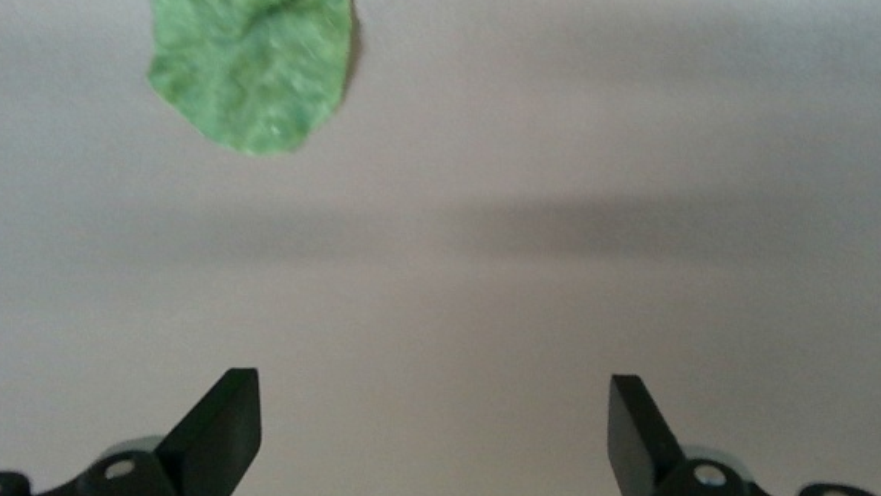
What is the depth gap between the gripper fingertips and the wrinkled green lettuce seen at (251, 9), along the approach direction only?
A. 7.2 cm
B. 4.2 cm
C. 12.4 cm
C
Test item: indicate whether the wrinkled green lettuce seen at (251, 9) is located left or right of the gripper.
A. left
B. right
A
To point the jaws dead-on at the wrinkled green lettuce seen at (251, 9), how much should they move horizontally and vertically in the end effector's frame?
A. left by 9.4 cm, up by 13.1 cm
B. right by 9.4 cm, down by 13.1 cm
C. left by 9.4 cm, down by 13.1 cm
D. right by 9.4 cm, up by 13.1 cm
A
